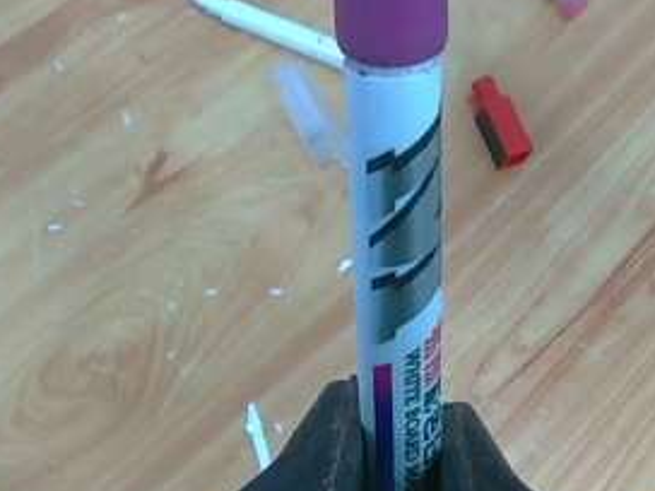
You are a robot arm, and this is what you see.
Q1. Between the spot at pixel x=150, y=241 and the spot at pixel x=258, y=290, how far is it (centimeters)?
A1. 3.9

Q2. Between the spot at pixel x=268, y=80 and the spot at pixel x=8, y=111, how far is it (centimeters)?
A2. 8.9

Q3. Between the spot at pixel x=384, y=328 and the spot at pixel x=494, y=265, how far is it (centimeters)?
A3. 23.2

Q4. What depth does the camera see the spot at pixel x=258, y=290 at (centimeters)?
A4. 31.8

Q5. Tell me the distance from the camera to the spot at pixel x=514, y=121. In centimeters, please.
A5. 34.4

